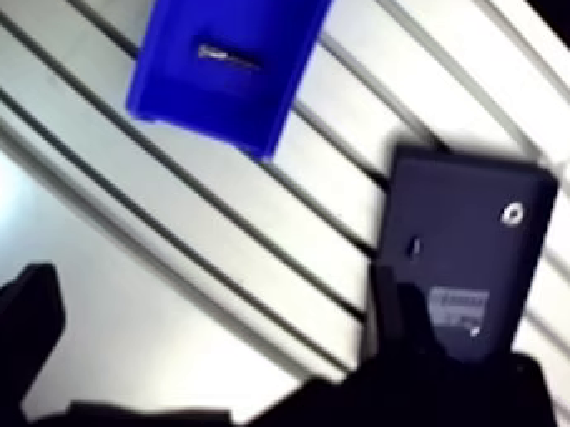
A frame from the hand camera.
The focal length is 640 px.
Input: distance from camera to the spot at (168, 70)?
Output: 45.1 cm
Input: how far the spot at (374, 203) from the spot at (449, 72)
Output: 11.6 cm
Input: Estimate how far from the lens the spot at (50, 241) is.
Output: 50.9 cm
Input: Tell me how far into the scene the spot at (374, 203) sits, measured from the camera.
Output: 49.1 cm
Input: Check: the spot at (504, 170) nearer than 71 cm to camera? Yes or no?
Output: yes
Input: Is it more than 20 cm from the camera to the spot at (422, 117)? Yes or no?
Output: yes
